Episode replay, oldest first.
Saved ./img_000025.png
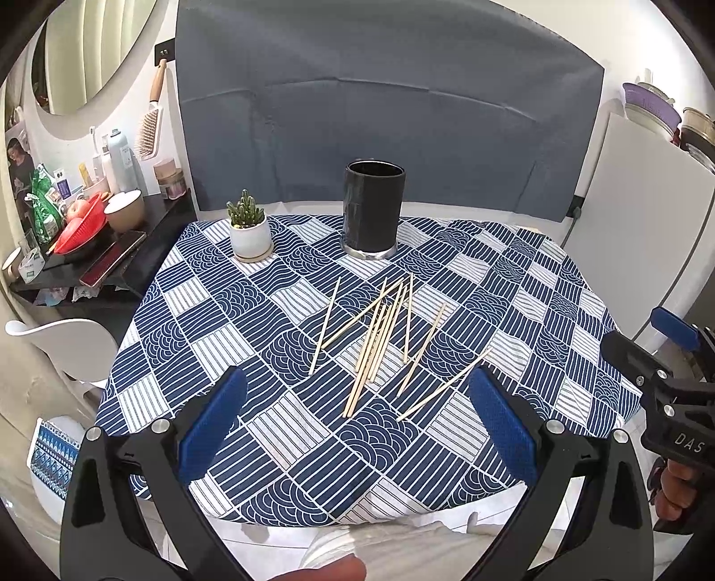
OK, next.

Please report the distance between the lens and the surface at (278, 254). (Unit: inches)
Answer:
I'd say 19.8 inches.
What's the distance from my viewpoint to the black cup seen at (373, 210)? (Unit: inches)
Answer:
Around 17.7 inches.
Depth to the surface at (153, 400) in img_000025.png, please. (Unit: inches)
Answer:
Close to 10.6 inches.
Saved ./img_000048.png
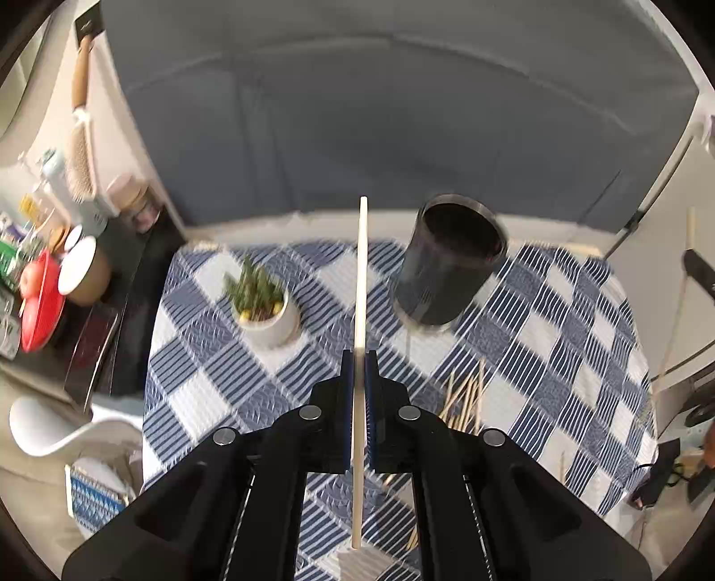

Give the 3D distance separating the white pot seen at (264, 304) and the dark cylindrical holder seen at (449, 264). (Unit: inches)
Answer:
I get 8.0 inches.
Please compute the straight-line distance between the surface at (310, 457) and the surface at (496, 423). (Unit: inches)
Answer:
Somewhere around 13.8 inches.
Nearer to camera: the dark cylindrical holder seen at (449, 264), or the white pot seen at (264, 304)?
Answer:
The dark cylindrical holder is nearer the lens.
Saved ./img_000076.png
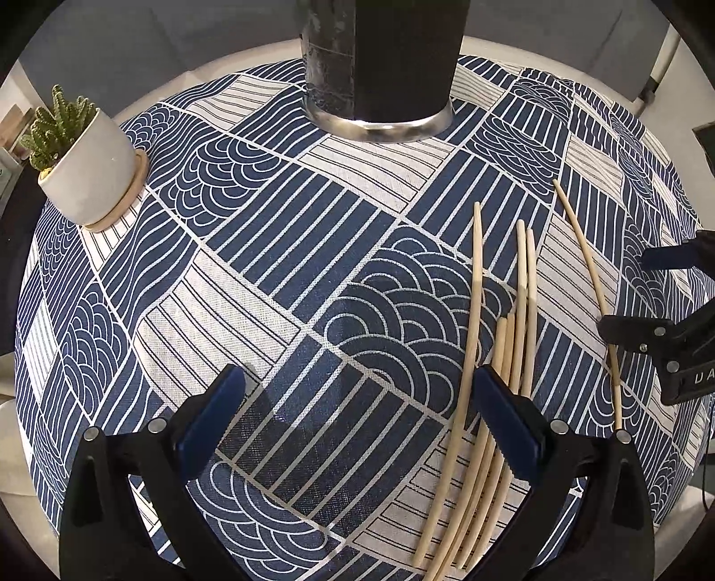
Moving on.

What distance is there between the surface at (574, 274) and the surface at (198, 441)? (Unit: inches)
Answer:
Roughly 7.8 inches in a straight line.
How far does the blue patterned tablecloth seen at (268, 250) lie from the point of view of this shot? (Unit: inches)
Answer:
5.2 inches, roughly.
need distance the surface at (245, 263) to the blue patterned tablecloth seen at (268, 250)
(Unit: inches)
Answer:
About 0.5 inches.
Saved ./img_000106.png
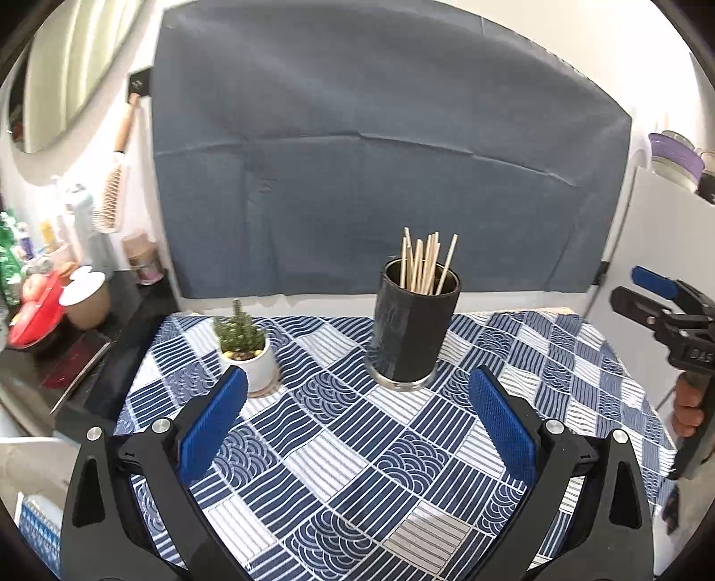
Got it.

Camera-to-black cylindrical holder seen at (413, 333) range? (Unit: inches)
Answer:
Close to 12.9 inches.
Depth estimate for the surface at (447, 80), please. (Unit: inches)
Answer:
The depth is 13.6 inches.
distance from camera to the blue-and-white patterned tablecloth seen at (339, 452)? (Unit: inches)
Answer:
11.4 inches from the camera.
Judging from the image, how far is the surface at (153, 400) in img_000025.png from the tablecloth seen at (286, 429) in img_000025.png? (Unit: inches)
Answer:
It's about 7.5 inches.
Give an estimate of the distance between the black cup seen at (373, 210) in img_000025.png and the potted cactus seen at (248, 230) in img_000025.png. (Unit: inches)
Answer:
Estimated: 8.5 inches.
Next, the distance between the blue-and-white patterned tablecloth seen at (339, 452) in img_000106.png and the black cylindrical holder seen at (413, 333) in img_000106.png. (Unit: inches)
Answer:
Around 6.7 inches.
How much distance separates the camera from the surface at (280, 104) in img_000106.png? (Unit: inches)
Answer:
The surface at (280, 104) in img_000106.png sits about 13.7 inches away.
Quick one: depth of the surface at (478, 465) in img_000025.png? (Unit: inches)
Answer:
Maybe 9.8 inches.
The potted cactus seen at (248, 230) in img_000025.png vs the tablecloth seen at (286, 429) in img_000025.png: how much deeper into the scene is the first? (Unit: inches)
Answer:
6.4 inches, approximately.
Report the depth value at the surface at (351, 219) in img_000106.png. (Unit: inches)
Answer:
18.6 inches.
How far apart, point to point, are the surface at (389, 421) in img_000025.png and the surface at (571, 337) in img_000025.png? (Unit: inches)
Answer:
The distance is about 15.1 inches.
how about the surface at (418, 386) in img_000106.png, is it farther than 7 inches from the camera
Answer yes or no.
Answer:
yes
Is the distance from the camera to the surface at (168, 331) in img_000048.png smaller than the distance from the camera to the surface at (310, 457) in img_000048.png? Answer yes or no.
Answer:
no
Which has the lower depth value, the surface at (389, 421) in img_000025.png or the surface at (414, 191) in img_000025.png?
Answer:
The surface at (389, 421) in img_000025.png is closer.
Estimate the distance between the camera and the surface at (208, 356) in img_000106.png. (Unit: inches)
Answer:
Looks like 15.4 inches.
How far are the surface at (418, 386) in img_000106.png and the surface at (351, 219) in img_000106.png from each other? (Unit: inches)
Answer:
Approximately 11.7 inches.
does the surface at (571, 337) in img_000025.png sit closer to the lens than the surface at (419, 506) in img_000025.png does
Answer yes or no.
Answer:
no
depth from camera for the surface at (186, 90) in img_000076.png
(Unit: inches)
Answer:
It's 7.6 inches away.
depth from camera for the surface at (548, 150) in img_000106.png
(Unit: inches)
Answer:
Estimated at 16.7 inches.
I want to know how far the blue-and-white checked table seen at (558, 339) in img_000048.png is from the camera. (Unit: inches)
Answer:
14.9 inches.
